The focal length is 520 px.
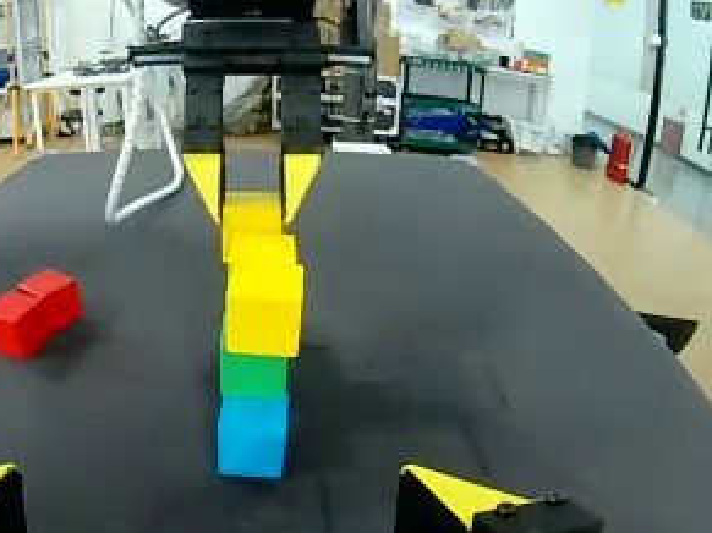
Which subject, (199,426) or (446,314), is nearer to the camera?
(199,426)

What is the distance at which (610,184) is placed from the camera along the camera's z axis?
4032 mm

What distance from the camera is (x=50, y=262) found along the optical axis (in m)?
0.382

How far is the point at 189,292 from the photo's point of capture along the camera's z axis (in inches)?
14.39

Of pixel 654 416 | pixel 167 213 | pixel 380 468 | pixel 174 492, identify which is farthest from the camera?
pixel 167 213

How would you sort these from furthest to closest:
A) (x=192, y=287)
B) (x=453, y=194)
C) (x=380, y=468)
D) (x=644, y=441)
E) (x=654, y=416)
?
1. (x=453, y=194)
2. (x=192, y=287)
3. (x=654, y=416)
4. (x=644, y=441)
5. (x=380, y=468)

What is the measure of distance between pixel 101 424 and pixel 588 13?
5557 millimetres

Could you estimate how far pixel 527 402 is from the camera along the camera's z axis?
29.7 cm

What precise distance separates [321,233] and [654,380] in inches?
12.58

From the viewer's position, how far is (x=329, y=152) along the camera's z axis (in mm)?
751

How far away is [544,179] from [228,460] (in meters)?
3.996

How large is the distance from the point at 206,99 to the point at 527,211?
46.0cm

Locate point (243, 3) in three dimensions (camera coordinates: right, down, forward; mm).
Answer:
(-52, -139, 243)

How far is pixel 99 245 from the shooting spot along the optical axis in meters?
0.421

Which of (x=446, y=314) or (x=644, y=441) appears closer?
(x=644, y=441)

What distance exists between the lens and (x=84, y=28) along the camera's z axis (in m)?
3.685

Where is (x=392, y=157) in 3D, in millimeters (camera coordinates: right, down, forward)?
(58, -161, 764)

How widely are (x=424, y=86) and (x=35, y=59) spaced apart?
336.9cm

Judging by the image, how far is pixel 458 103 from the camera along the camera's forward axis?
421.5 centimetres

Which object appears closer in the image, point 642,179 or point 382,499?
point 382,499

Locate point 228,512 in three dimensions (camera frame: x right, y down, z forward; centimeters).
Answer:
(-5.1, 10.8, 20.3)

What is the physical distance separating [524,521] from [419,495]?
0.030m

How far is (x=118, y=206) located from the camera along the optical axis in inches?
19.79
